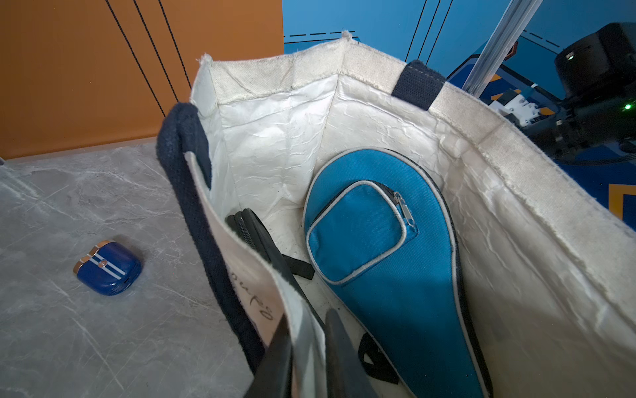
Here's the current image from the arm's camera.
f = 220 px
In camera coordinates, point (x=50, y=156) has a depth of 17.2 inches.
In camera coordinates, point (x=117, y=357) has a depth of 10.4 inches.
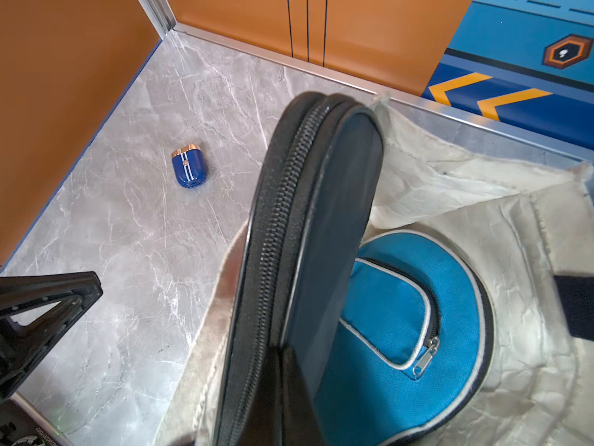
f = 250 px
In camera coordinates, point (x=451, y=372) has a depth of 11.0 inches.
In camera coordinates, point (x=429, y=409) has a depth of 10.7 inches.
